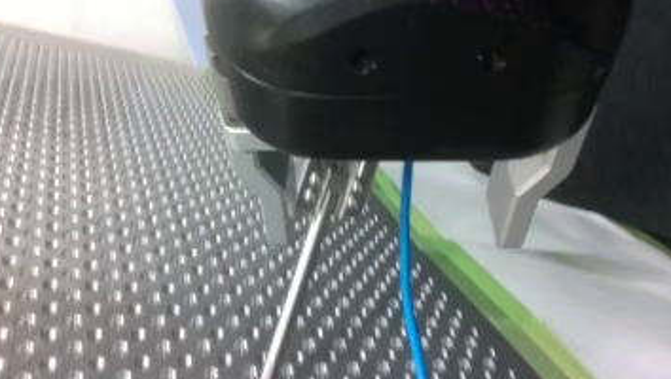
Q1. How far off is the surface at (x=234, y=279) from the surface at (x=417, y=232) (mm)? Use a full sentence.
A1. The surface at (x=417, y=232) and the surface at (x=234, y=279) sit about 216 mm from each other.

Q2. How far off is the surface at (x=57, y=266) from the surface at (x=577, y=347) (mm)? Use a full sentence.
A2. The surface at (x=577, y=347) and the surface at (x=57, y=266) sit about 353 mm from each other.

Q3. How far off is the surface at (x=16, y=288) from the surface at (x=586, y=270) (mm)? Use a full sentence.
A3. The surface at (x=586, y=270) and the surface at (x=16, y=288) sit about 520 mm from each other.

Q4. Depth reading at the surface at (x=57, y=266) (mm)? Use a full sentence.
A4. The distance between the lens and the surface at (x=57, y=266) is 322 mm.

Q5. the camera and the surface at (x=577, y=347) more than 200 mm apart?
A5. Yes

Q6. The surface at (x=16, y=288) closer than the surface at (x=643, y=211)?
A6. Yes

